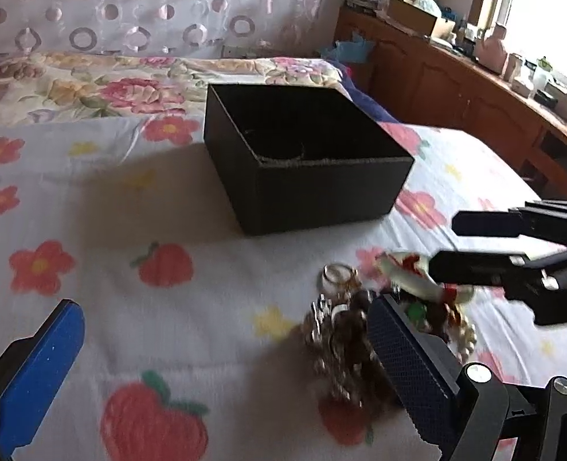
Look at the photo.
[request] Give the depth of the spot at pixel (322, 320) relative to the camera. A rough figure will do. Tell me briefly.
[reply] In this image, the depth of the spot at pixel (322, 320) is roughly 18 cm.
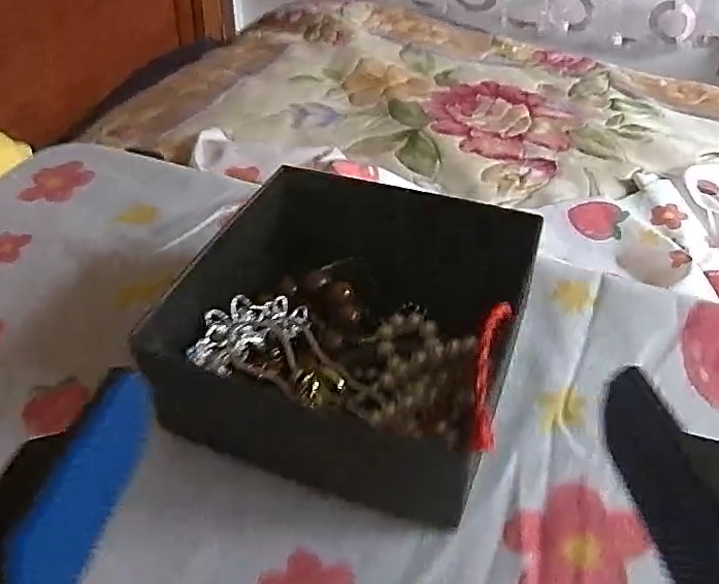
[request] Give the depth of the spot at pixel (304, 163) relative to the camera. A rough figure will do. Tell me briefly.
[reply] In this image, the depth of the spot at pixel (304, 163) is roughly 79 cm.
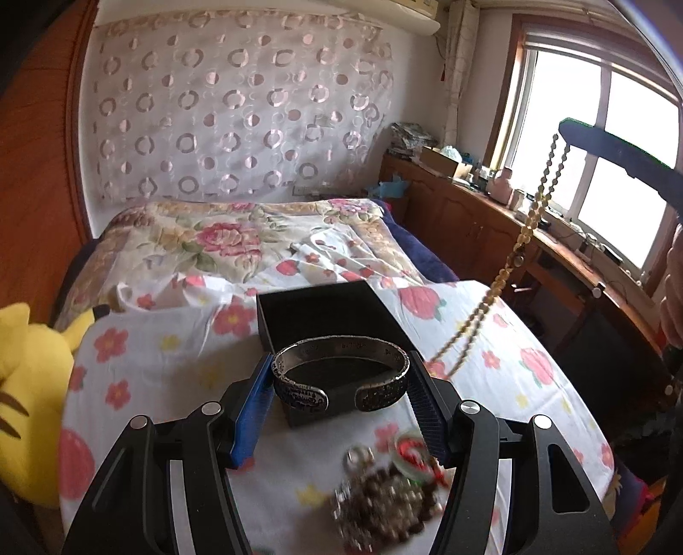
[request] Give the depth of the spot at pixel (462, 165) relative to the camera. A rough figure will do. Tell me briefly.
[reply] In this image, the depth of the spot at pixel (462, 165) is roughly 149 cm.
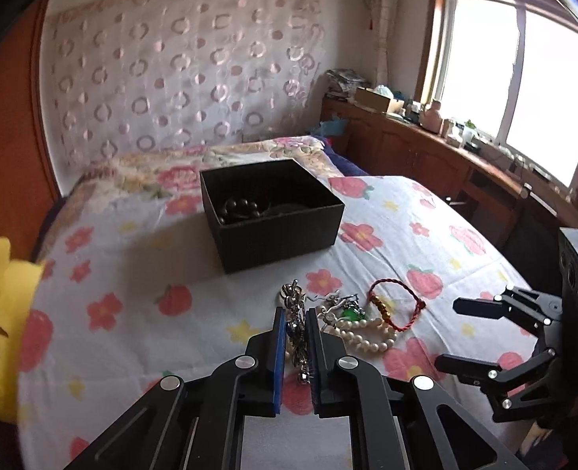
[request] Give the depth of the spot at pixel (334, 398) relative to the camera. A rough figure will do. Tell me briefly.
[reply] In this image, the depth of the spot at pixel (334, 398) is roughly 6 cm.
